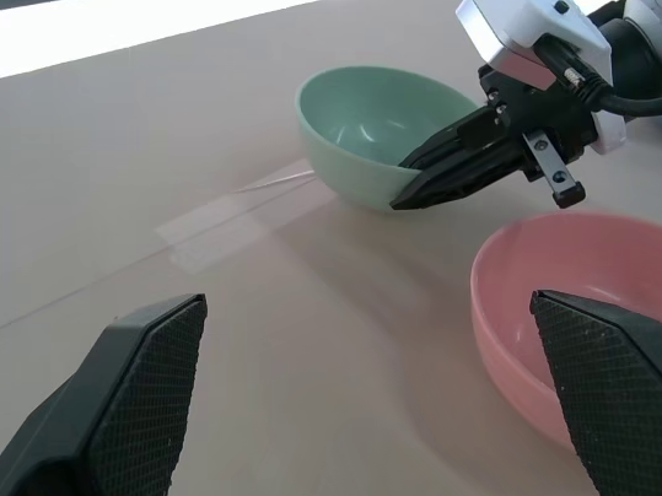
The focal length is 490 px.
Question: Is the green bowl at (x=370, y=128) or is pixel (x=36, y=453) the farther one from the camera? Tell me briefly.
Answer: I think the green bowl at (x=370, y=128).

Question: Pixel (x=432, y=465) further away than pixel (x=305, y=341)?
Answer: no

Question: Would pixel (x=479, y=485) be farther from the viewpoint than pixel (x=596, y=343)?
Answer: yes

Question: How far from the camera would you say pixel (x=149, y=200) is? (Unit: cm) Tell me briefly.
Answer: It's roughly 35.4 cm from the lens.

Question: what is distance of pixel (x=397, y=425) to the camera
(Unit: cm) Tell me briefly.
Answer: Close to 22.2 cm.

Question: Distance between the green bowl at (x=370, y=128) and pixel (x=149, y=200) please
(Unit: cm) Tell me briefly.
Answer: Around 17.2 cm.

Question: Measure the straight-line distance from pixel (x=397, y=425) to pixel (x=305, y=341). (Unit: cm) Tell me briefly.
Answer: Roughly 6.8 cm.

